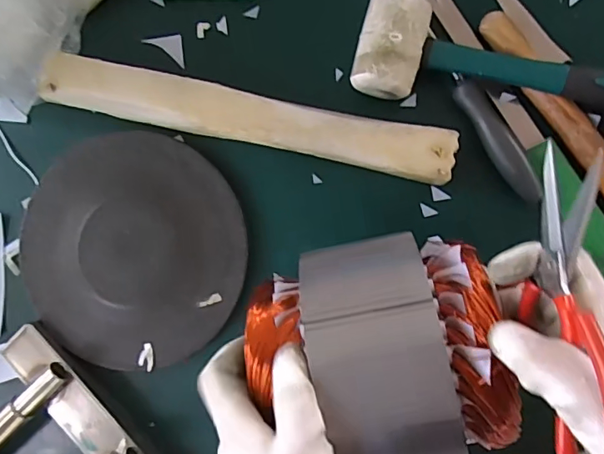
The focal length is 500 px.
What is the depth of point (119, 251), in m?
0.422
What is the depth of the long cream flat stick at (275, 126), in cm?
39.2
